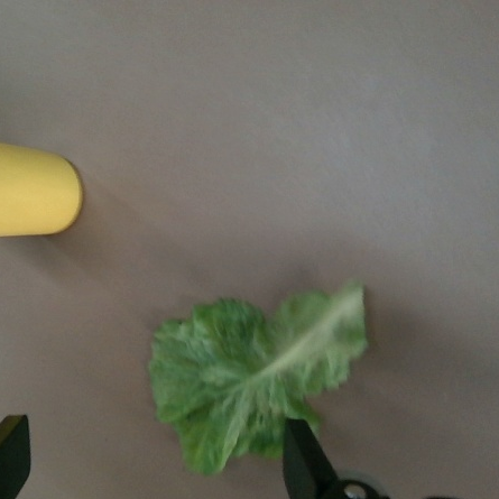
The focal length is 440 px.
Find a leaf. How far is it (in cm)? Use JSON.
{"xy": [234, 372], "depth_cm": 28.6}
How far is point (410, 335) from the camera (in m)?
0.260
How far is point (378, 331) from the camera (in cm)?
26.7
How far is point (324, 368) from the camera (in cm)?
26.6
